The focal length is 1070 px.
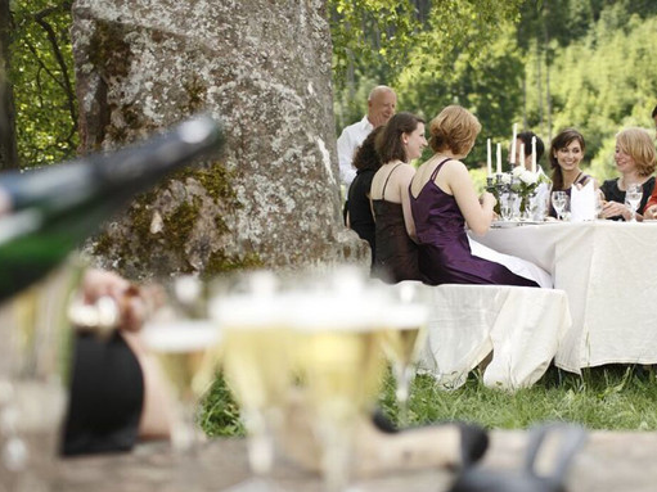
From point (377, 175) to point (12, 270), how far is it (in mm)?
5839

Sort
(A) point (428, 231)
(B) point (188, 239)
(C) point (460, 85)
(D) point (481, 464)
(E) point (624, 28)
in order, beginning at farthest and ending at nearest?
(E) point (624, 28), (C) point (460, 85), (A) point (428, 231), (B) point (188, 239), (D) point (481, 464)

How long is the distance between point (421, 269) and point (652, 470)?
534 centimetres

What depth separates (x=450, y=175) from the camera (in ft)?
19.8

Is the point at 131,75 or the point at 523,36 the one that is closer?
the point at 131,75

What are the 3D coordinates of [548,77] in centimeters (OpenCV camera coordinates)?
(1218, -933, 5899)

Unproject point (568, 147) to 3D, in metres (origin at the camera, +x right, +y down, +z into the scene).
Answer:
(1.73, -0.71, 7.64)

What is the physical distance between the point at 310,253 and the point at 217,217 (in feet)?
1.49

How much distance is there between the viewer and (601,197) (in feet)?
24.6

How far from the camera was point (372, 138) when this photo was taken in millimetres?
7066

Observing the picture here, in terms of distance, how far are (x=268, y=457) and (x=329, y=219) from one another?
413 centimetres

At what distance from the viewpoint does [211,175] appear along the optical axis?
4.83 metres

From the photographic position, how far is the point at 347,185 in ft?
27.8

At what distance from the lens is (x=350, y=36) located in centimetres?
1238

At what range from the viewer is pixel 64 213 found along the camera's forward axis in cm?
75

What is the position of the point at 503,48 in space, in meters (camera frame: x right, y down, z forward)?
(8.37, -9.48, 51.01)

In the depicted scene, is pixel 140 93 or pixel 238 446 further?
pixel 140 93

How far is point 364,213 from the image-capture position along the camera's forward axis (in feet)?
23.8

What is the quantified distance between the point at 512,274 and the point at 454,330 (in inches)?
18.0

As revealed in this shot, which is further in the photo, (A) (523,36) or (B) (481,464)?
(A) (523,36)

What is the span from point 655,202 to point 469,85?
4622 centimetres

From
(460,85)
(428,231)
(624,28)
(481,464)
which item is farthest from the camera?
(624,28)

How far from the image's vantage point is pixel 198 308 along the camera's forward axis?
0.91 m
